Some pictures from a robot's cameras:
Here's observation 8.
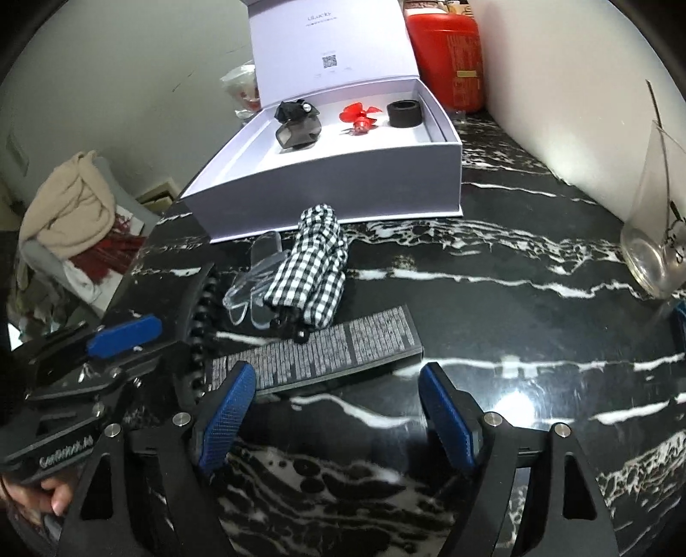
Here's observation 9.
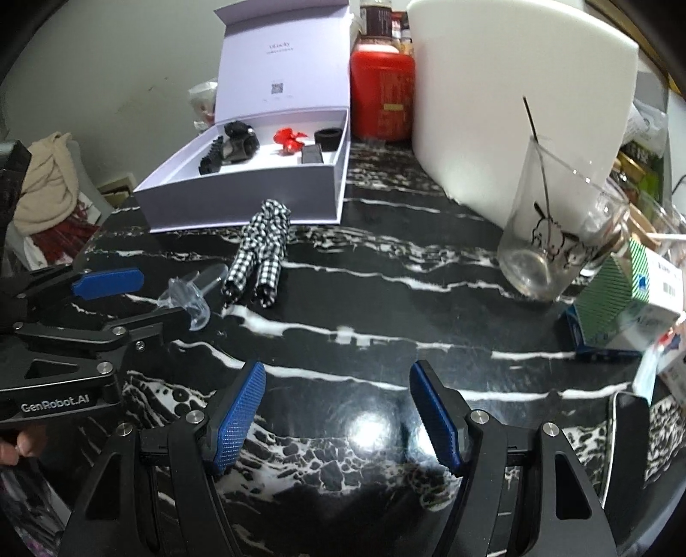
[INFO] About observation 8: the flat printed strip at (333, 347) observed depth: 124 millimetres
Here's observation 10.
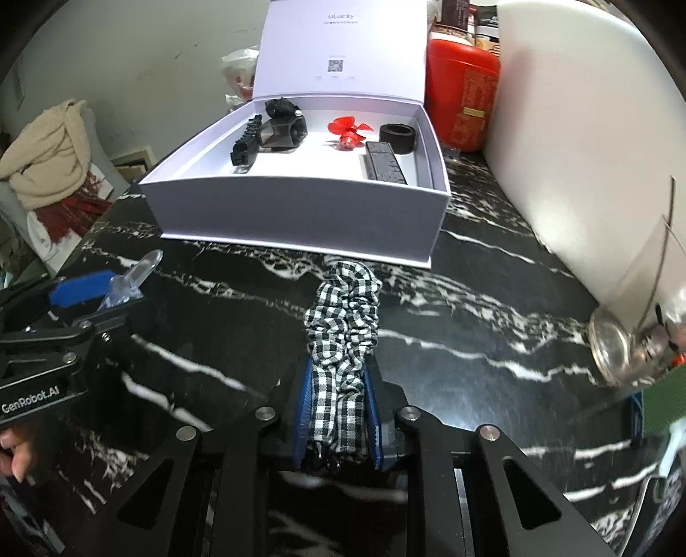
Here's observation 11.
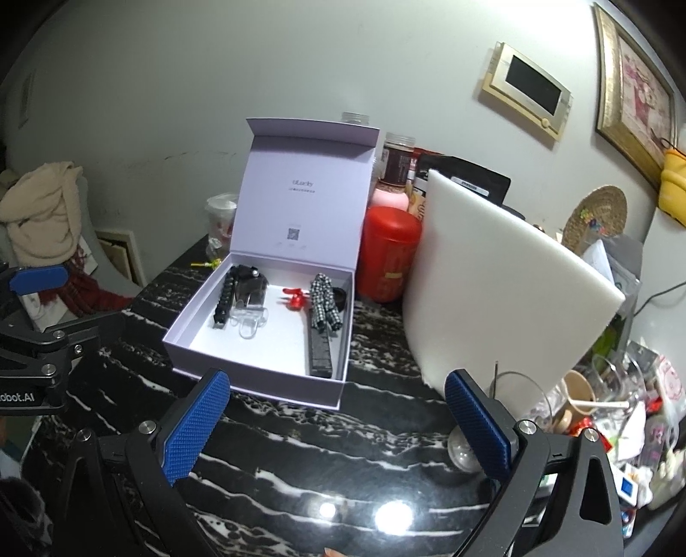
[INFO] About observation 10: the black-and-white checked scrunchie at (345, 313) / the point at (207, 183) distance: 121 millimetres
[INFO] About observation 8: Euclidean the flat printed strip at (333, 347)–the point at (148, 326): 135 millimetres
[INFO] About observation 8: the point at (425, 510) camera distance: 84 millimetres
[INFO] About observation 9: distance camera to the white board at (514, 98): 137 millimetres
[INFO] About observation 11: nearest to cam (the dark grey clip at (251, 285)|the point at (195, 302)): The point at (195, 302)
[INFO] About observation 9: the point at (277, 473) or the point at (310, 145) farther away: The point at (310, 145)
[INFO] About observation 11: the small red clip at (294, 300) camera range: 415 millimetres
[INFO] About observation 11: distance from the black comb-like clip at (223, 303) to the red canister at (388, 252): 265 millimetres
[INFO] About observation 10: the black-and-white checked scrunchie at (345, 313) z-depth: 119 millimetres
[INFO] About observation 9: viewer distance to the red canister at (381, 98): 303 millimetres
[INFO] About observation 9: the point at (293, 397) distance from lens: 139 millimetres
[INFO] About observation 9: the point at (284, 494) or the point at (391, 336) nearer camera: The point at (284, 494)
